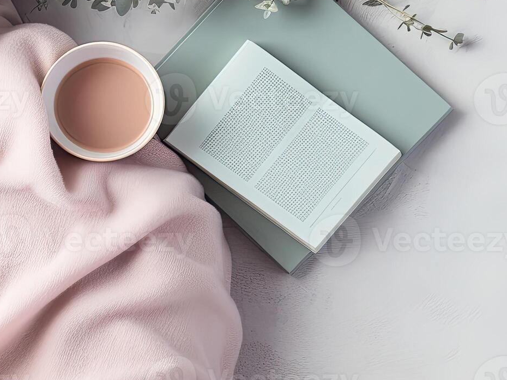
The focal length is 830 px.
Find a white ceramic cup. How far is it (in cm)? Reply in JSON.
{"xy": [93, 55], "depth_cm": 59.9}
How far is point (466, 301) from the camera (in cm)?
71.1
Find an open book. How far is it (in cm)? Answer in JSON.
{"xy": [283, 146], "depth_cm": 66.3}
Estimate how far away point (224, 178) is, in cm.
65.7
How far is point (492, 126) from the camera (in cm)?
71.1
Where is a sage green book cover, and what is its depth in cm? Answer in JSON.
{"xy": [312, 60], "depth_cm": 67.6}
